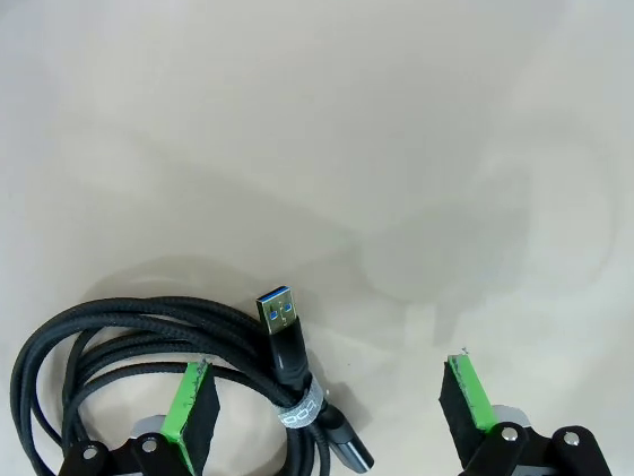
more distant of the point at (237, 243) / the point at (198, 464):
point at (237, 243)
the point at (223, 388) distance to camera (cm):
15.2
more distant of the point at (544, 285) / the point at (531, 20):
point at (544, 285)
extra depth of the point at (589, 329) over the point at (88, 66) (cm):
6.3
Euclidean the point at (198, 464)–the point at (544, 285) (cm):
14.9
